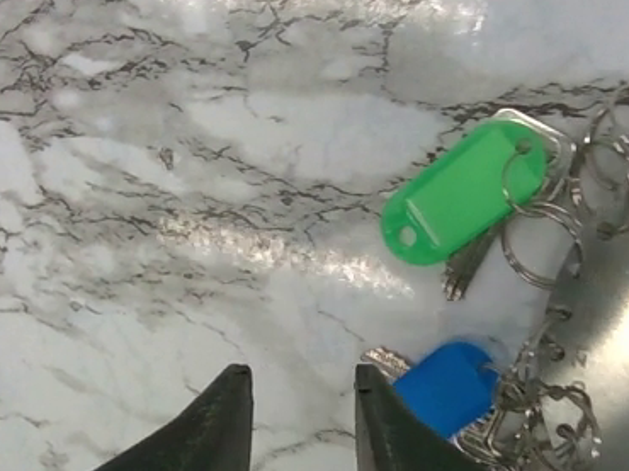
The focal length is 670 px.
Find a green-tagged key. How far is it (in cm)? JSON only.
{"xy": [454, 201], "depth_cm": 17.3}
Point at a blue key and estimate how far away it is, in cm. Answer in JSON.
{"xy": [447, 390], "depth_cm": 18.7}
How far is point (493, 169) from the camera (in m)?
0.167
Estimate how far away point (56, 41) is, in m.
0.209
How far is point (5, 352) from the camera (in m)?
0.260
